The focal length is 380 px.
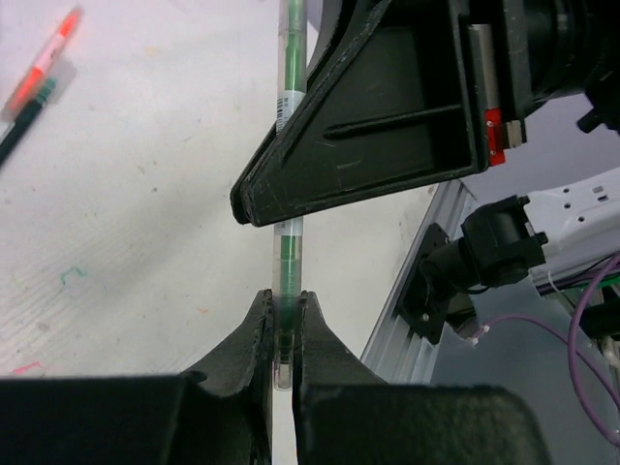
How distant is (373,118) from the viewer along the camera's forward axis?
0.418 ft

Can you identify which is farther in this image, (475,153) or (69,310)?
(69,310)

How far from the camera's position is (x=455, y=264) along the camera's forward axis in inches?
17.89

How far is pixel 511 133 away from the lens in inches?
4.96

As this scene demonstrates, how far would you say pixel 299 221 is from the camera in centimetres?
12.3

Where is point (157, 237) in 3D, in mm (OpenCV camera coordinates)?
(-127, 2, 301)

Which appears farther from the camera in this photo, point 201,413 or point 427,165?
point 427,165

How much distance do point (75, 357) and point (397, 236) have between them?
395 mm

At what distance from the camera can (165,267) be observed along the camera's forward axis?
0.965 feet

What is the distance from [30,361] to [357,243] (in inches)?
12.97

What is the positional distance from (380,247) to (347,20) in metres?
0.368

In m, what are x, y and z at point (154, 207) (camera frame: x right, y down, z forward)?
(-0.133, -0.023, 0.311)

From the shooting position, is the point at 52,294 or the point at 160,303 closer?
the point at 52,294

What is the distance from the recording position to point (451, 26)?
119 millimetres

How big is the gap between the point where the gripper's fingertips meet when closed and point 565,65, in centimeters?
15.0

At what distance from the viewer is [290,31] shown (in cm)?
11.9

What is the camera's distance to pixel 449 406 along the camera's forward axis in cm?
3.2

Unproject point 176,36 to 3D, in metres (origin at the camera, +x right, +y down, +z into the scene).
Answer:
(-0.156, -0.223, 0.418)

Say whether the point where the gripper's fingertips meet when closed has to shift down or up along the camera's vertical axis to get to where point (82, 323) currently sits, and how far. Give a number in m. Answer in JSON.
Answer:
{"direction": "down", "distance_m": 0.033}

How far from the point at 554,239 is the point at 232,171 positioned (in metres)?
0.334

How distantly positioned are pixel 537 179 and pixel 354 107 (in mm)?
679

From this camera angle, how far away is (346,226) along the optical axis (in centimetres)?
45.9

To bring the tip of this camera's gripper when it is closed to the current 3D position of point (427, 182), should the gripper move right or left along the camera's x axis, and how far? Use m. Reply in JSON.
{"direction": "right", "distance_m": 0.046}

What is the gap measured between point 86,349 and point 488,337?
0.507 m

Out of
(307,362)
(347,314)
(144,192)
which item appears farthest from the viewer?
(347,314)

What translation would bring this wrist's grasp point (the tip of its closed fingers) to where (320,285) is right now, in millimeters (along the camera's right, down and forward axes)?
(12, 27, 241)

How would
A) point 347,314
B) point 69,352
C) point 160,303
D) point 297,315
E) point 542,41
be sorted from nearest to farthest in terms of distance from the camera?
point 297,315
point 542,41
point 69,352
point 160,303
point 347,314
